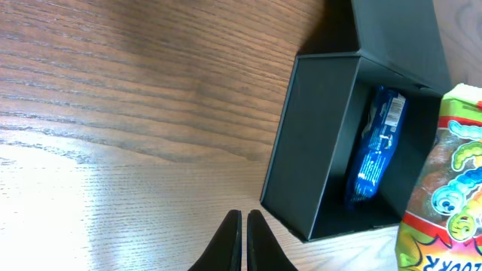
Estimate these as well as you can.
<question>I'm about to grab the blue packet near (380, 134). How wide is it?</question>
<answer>Looks like 4.6 centimetres.</answer>
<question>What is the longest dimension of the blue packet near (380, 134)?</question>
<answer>around 15.7 centimetres</answer>
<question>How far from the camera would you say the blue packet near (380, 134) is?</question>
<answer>Roughly 32.6 centimetres.</answer>
